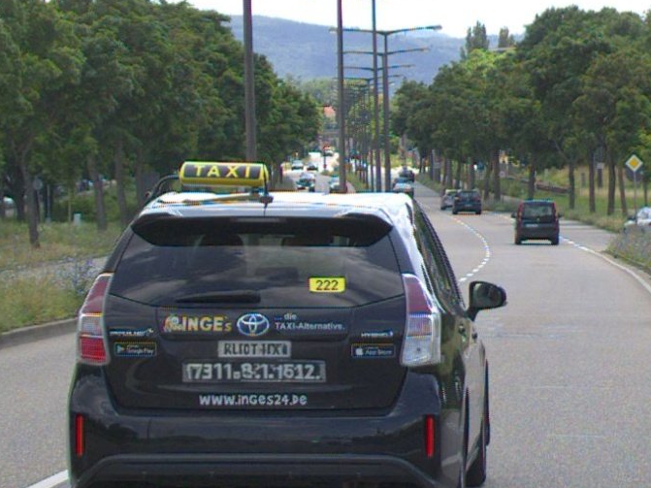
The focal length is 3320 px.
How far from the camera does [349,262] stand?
44.6ft

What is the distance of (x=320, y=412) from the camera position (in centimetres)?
1358

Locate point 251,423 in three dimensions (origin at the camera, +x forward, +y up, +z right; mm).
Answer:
(13544, -723, -300)

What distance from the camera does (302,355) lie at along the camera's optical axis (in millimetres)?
13651

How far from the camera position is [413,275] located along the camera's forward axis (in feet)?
45.0

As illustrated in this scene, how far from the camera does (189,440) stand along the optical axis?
13557 mm

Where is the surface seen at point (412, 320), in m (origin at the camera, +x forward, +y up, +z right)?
(13.52, -0.31, 0.35)

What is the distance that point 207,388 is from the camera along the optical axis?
13.6m

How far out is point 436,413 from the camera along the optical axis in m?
13.5

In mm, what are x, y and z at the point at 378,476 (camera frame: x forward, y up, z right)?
(13439, -936, 214)

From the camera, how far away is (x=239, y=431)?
13.5 metres

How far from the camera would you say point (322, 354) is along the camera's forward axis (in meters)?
13.4
